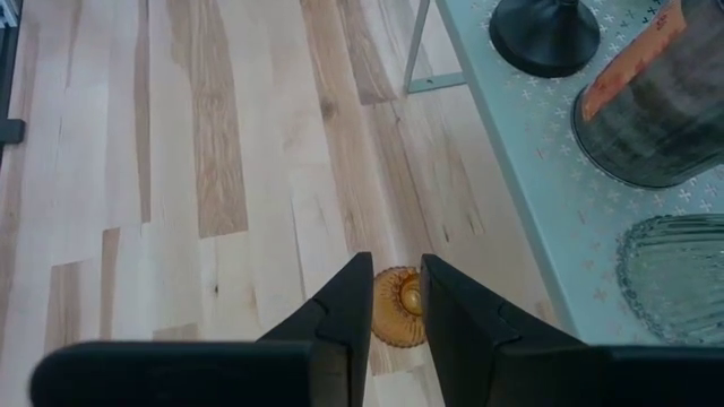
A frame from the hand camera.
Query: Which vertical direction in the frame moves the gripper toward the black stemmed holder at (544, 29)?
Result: Up.
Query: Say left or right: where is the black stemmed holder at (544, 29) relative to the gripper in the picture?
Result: Right.
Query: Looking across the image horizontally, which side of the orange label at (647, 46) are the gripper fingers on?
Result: Left.
